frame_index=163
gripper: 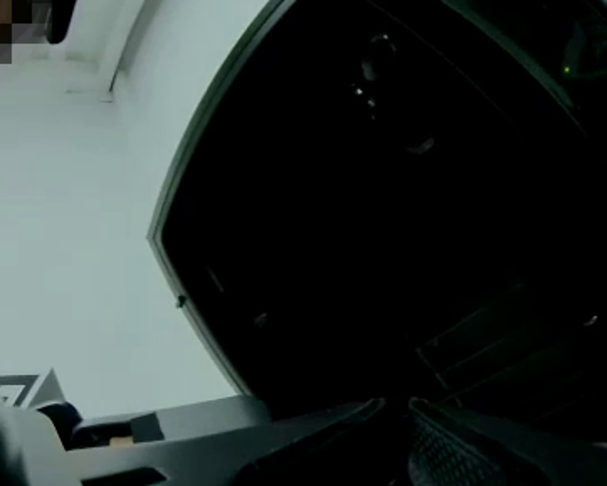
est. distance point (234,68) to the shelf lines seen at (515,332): 51.1 cm.
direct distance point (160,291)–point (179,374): 29.3 cm.
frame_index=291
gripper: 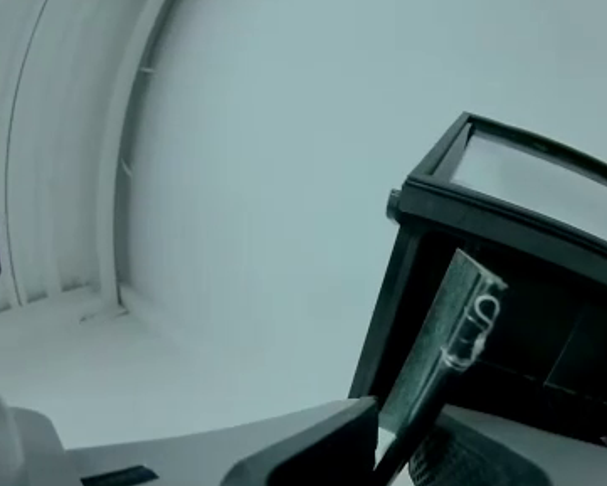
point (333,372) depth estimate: 85.7 cm.
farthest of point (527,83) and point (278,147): Point (278,147).
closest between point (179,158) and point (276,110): Point (276,110).
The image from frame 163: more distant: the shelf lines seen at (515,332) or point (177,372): Point (177,372).
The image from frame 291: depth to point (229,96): 104.2 cm.
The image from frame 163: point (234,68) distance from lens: 20.5 cm.
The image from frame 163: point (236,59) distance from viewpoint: 20.4 cm.
